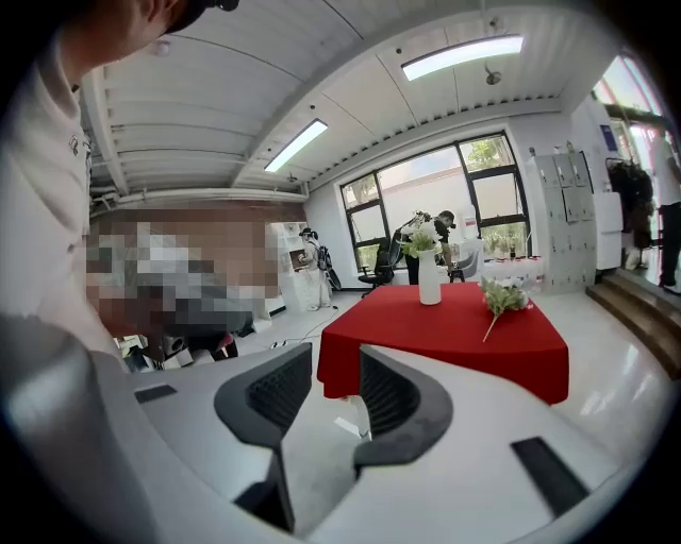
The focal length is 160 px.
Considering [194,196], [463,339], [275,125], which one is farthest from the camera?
[194,196]

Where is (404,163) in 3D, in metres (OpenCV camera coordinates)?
(1.360, -2.107, 2.774)

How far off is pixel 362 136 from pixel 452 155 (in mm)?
1684

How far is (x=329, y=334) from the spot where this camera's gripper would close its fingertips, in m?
0.559

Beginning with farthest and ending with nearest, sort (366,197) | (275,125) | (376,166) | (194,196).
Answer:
(366,197) > (376,166) > (194,196) > (275,125)

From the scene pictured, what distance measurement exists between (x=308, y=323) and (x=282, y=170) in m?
3.029

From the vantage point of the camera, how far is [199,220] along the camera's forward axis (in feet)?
7.717

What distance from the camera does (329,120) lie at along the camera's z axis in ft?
5.876

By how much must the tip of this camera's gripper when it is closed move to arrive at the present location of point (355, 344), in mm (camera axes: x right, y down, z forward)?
(72, 220, 426)

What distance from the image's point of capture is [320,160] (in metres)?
2.917

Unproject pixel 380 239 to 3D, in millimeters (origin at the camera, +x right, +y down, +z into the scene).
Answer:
(956, -621, 3480)

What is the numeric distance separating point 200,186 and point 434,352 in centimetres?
399.8

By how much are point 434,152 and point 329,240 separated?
3009 mm

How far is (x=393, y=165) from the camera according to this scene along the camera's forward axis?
2.891m

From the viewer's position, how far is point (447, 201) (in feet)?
8.247

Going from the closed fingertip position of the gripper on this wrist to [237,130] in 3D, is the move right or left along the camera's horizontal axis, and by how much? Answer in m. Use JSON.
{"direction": "left", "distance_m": 1.277}

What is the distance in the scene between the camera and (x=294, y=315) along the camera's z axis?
3.175 metres

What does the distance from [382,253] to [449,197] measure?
1.705m

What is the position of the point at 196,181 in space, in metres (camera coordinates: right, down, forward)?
(-2.587, -1.589, 2.176)

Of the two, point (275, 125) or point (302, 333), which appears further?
point (302, 333)

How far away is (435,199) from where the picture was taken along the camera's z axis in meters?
2.635

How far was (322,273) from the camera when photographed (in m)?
3.168

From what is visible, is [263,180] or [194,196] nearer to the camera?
[194,196]

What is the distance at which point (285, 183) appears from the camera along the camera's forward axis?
3.556 meters

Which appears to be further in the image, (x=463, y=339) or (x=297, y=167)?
(x=297, y=167)

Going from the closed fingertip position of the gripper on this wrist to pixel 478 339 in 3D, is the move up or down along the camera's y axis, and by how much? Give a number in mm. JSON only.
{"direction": "down", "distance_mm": 151}

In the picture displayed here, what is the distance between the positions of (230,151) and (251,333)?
119.02 inches
